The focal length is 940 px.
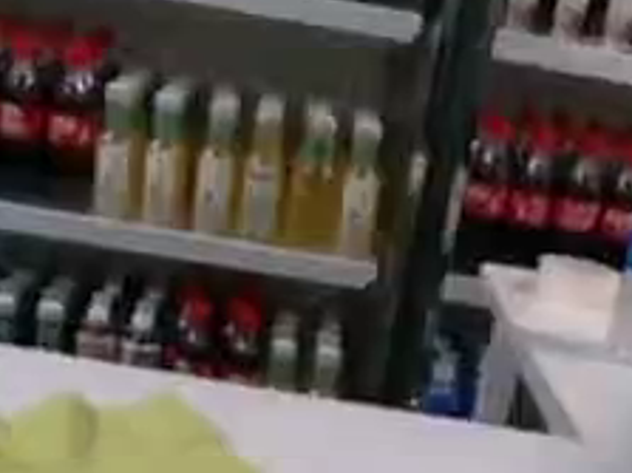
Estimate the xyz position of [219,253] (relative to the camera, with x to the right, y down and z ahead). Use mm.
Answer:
(-140, 28, 1387)

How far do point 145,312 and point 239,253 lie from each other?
20.6cm

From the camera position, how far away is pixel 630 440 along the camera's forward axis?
0.722m

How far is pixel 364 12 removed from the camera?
4.553 feet

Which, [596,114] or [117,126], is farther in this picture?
[596,114]

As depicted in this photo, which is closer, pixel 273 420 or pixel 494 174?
pixel 273 420

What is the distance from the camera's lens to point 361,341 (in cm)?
144.5

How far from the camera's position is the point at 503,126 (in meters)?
1.412

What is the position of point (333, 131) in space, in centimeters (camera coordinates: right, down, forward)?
(2.6, -14.9, 140.2)

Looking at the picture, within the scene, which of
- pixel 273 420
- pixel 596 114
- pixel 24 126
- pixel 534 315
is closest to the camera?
pixel 273 420

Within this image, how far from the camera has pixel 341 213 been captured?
141.0cm

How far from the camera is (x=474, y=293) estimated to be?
1387 millimetres

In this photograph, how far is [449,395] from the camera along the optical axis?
1446mm

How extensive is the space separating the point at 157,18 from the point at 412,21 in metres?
0.507

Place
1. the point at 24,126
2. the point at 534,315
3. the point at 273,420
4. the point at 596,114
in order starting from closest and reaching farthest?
the point at 273,420, the point at 534,315, the point at 24,126, the point at 596,114

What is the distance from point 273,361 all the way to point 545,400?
0.667 meters

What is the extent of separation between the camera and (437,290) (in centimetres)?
132.8

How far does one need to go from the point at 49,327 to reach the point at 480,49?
2.455 feet

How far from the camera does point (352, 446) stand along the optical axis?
62.5cm

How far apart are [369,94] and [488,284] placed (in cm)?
61.9

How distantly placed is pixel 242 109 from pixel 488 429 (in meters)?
0.848

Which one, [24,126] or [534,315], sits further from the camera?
[24,126]

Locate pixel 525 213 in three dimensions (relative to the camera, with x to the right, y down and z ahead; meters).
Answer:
(0.316, -0.032, 1.422)
